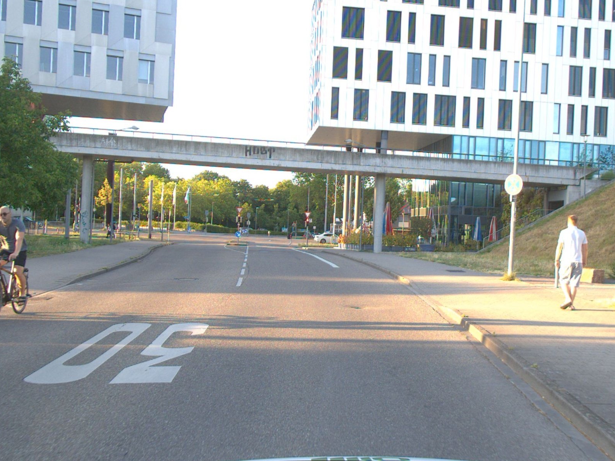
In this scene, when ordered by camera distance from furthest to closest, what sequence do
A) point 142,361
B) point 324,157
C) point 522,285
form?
point 324,157
point 522,285
point 142,361

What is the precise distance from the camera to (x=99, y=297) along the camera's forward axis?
1380 cm

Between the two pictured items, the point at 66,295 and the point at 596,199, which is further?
the point at 596,199

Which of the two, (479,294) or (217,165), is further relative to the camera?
(217,165)

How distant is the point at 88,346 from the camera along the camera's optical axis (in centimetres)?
799

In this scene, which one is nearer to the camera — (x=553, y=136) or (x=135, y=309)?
(x=135, y=309)

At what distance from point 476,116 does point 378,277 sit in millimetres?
40117

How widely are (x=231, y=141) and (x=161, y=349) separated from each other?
36253 millimetres

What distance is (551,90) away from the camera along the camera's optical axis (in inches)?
2251

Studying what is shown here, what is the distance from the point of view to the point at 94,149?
4226 cm

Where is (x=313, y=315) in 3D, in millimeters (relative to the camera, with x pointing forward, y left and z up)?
(11245, -102, -1468)

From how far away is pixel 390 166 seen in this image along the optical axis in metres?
44.1

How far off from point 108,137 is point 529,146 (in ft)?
122

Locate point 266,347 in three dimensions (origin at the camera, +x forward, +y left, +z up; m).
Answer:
(8.06, 0.53, -1.45)

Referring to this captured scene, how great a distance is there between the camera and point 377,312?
12.0m

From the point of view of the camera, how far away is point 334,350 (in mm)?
7895

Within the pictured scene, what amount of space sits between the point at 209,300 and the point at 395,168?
3258 centimetres

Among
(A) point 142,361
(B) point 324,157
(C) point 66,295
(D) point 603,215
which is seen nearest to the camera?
(A) point 142,361

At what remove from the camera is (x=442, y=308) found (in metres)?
12.4

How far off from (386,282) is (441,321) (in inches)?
306

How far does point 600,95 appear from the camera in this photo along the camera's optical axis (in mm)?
57629

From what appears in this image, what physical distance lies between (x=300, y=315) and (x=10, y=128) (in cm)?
1776

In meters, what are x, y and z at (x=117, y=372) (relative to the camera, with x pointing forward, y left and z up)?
(6.60, 1.99, -1.43)
